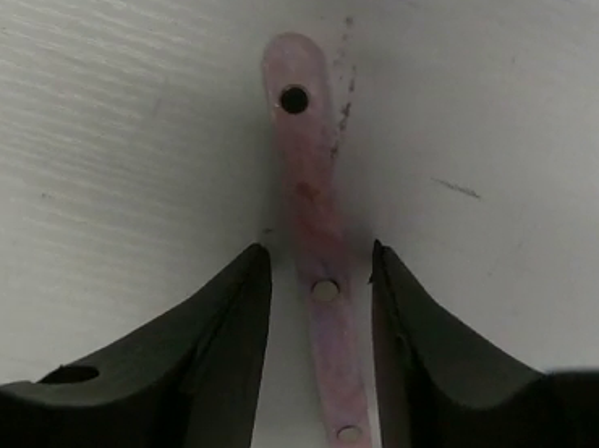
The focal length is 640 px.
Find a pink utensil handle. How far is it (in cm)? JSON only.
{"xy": [293, 62], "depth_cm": 13.2}
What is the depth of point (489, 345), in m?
0.088
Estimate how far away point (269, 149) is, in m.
0.140
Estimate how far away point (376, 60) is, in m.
0.134
